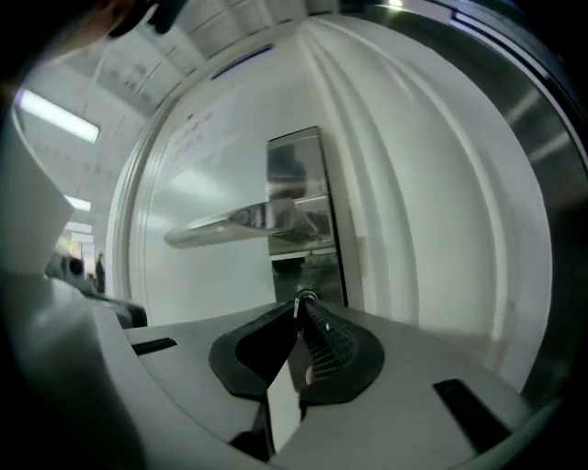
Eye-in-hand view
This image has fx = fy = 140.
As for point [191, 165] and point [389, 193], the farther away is point [191, 165].
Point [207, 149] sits 22.8 cm from the camera.
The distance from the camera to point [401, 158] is 8.6 cm.
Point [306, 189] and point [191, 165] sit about 27.0 cm from each other.
